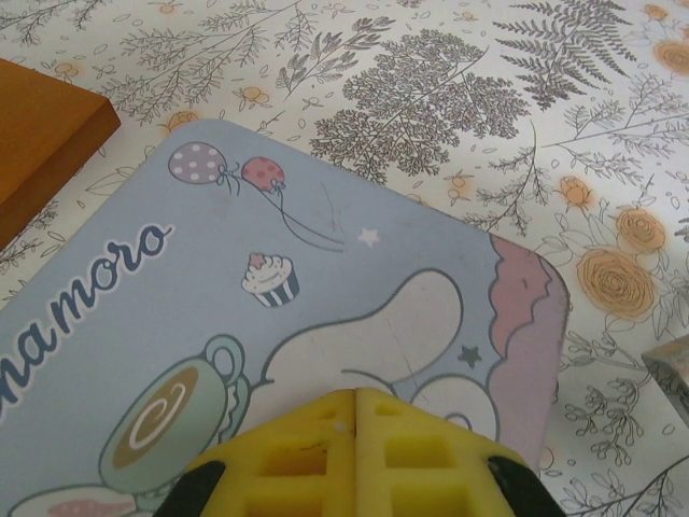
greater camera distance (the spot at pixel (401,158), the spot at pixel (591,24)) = the spot at pixel (591,24)
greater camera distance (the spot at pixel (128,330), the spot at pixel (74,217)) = the spot at pixel (74,217)
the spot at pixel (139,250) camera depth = 12 centimeters
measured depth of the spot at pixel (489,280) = 11 centimeters
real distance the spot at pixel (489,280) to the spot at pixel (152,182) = 10 centimeters
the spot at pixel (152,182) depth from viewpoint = 13 centimeters
